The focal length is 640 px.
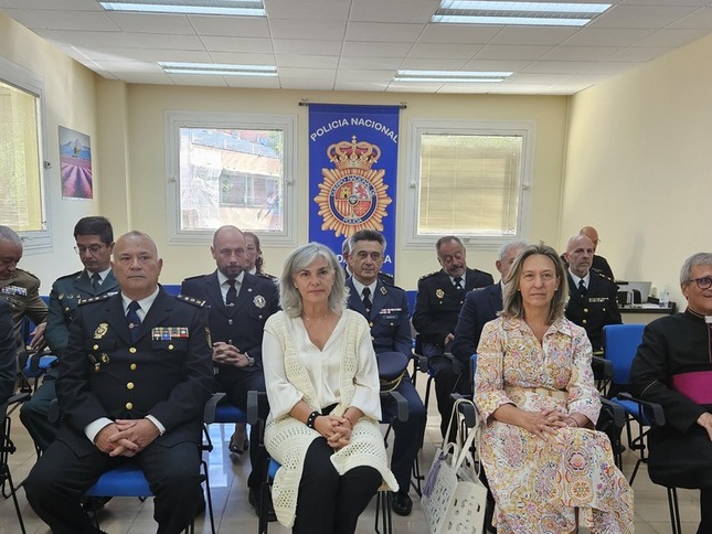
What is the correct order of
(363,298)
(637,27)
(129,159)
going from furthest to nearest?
(129,159), (637,27), (363,298)

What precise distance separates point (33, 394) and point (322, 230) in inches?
232

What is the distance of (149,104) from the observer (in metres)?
8.34

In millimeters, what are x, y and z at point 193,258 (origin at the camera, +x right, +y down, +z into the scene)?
(-2177, -99, 8539)

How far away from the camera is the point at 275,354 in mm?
2733

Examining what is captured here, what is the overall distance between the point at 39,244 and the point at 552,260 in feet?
16.7

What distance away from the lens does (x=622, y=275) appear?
7.08 meters

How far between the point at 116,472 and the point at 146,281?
32.5 inches

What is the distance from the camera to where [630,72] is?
23.4ft

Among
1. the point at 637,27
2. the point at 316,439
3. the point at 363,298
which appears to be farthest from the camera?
the point at 637,27

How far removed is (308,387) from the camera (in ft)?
8.82

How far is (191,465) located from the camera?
2.46 m

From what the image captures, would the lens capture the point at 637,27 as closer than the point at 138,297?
No

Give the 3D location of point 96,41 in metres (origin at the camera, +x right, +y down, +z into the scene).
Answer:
(-2.44, -2.11, 6.16)

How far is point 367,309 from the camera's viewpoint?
3.62 meters

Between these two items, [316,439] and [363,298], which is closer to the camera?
[316,439]

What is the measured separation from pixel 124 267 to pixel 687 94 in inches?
211

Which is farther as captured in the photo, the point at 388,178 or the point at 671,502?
the point at 388,178

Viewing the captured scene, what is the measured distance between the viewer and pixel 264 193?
8641mm

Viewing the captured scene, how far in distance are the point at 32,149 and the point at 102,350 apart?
421 centimetres

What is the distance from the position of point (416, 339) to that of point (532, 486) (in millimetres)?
2241

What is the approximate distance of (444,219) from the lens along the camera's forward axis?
8916 millimetres

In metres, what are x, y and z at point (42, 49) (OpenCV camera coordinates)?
(-3.02, -2.08, 6.28)
